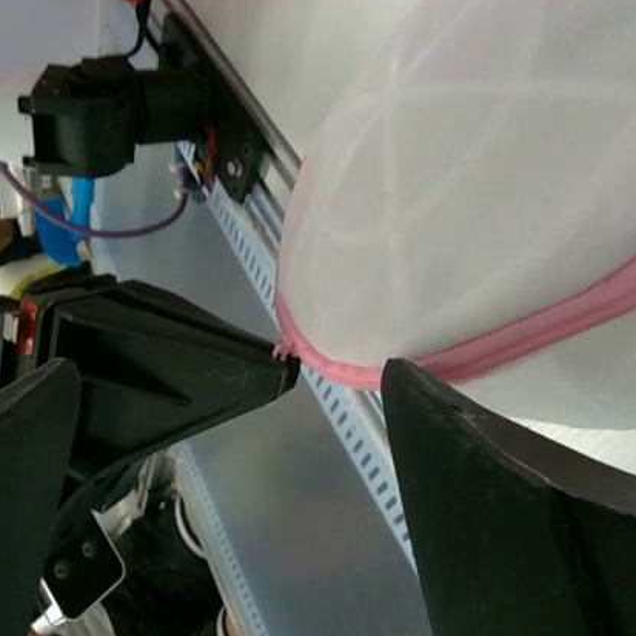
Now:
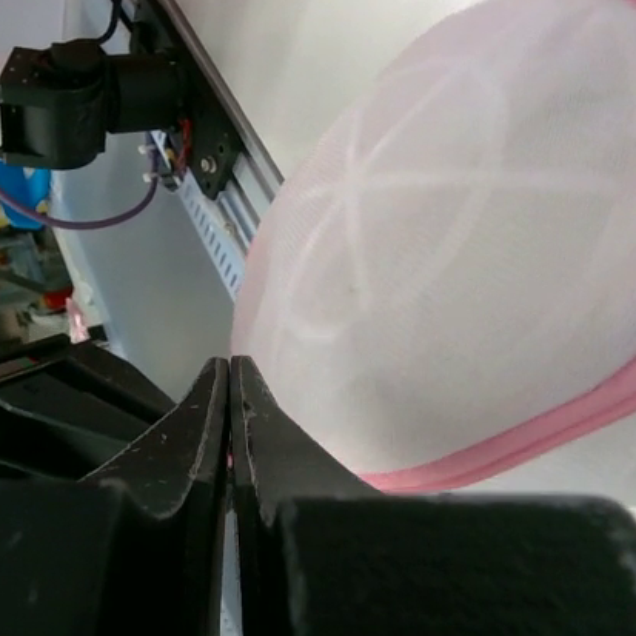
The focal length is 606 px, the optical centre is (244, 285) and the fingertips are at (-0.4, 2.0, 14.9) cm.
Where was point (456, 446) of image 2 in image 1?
[462, 337]
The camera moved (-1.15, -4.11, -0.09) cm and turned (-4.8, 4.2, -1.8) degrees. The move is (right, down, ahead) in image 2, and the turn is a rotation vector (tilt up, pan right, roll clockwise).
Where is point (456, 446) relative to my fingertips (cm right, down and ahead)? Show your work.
Same point in image 1: (462, 337)
Lens distortion: small
Corrected for the turn = (462, 337) rotated by (4.8, -4.2, 1.8) degrees = (411, 291)
Parallax in y = 291 − 446 = -155 px
Pixels from centre = 291 − 285 = 6 px
Depth = (focal length × move down − pixels from centre × move ahead) / parallax = (606 × (-4.11) − 6 × (-0.09)) / (-155) = (-2490.66 − (-0.54)) / (-155) = -2490.12 / (-155) = 16.1 cm
Right of the camera = (x − centre x) × depth / focal length = (456 − 244) × 16.1 / 606 = 5.6 cm
Down from the camera = (y − centre y) × depth / focal length = (446 − 285) × 16.1 / 606 = 4.3 cm
Offset = (right, down, depth) − fingertips = (5.6, 4.3, 16.1) − (-0.4, 2.0, 14.9) = (6.0, 2.3, 1.2) cm
Would closing now pinch that exact spot? no
